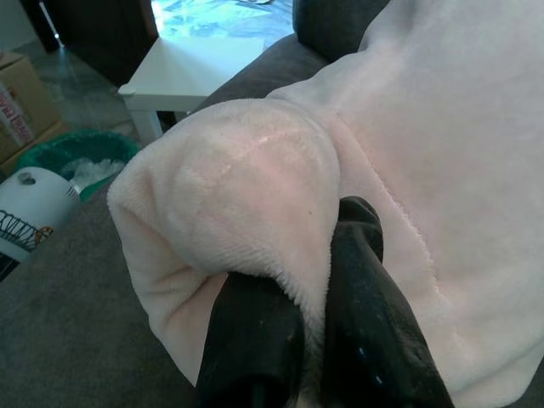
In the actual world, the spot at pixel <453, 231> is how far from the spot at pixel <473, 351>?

The segment joining the spot at pixel <453, 231> and the spot at pixel <473, 351> has a length of 3.4 cm.

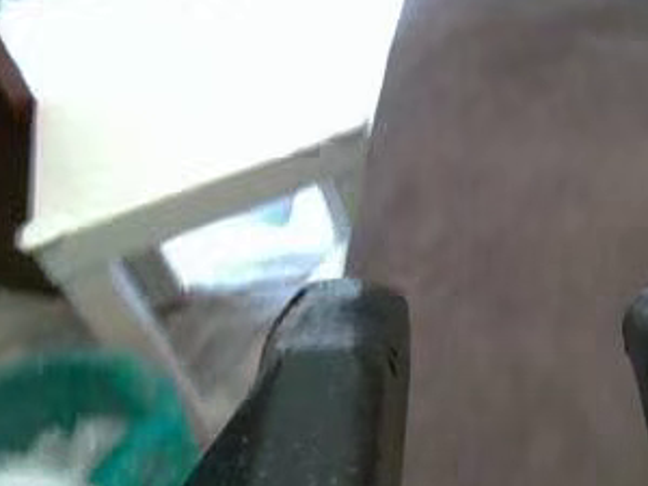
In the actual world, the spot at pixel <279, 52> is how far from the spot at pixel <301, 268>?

The segment joining the spot at pixel <279, 52> and the spot at pixel <301, 268> has a length of 36.2 cm.

